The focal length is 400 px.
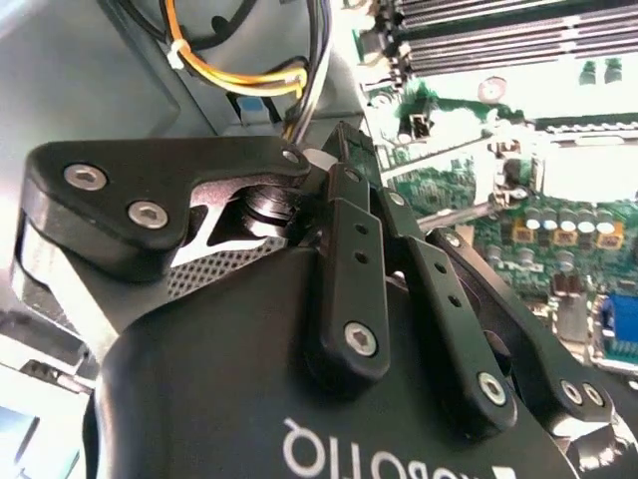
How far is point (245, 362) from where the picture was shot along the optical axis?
6.4 cm

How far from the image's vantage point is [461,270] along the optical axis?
0.120 meters

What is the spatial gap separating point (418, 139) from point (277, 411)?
0.137 metres

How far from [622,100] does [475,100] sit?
49mm

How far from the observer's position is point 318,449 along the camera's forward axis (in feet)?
0.191

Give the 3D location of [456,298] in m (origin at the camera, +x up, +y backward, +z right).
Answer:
(-0.014, -0.094, 0.033)

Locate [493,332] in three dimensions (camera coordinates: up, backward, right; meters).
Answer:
(-0.026, -0.110, 0.050)

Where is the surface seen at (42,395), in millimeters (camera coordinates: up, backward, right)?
(-59, -146, -103)

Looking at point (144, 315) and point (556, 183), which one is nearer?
point (144, 315)

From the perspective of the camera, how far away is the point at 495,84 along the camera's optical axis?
14.8cm

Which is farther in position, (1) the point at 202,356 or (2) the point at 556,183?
(2) the point at 556,183

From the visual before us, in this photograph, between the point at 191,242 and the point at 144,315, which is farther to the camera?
the point at 191,242

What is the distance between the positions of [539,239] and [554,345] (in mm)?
123

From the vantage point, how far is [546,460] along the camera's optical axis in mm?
77

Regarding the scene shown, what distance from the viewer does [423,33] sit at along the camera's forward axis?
0.136m

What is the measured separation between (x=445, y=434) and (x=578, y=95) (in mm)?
133

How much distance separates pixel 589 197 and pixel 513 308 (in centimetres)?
9.2

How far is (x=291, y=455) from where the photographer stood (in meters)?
0.056

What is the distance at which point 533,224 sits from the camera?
0.190 m

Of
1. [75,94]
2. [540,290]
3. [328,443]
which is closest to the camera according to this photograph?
[328,443]

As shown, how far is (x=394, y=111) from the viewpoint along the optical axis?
0.173 m

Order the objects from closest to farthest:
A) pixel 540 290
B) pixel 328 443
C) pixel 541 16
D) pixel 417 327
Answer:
pixel 328 443, pixel 417 327, pixel 541 16, pixel 540 290
